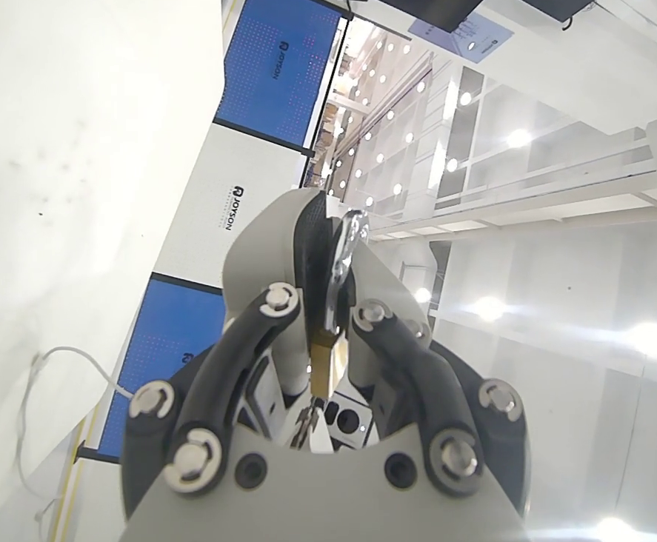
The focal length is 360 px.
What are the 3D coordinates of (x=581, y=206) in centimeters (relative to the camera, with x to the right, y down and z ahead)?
(489.3, -121.0, 653.9)

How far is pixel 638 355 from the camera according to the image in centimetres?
633.4

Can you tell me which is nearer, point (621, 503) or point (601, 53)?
point (601, 53)

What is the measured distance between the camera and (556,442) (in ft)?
23.986

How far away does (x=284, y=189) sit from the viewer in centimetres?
327.0

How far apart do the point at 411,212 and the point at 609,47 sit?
5.706 metres

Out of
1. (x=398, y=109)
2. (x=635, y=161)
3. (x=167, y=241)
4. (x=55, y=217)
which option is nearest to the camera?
(x=55, y=217)

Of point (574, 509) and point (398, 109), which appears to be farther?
point (398, 109)

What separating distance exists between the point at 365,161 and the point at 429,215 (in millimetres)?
2432

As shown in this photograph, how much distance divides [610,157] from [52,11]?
26.911 feet

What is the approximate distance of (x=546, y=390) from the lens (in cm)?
752.3

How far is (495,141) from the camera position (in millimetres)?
7279

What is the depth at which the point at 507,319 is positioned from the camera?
8.244 meters

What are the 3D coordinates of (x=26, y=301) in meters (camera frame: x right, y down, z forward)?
(-0.209, 0.022, 0.242)

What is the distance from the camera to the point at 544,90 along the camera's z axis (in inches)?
149.52

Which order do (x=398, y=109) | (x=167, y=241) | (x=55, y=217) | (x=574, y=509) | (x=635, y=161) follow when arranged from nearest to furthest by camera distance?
(x=55, y=217), (x=167, y=241), (x=635, y=161), (x=574, y=509), (x=398, y=109)

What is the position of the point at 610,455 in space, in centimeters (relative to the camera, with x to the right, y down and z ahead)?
(519.4, 343.3, 652.8)

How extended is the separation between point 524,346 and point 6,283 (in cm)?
910.9

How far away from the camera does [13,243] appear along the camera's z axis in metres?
0.202

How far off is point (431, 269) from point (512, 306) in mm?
2234

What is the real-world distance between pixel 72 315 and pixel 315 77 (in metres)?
3.473

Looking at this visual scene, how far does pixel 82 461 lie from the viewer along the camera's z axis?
3.159 meters

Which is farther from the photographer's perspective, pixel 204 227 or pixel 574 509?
pixel 574 509
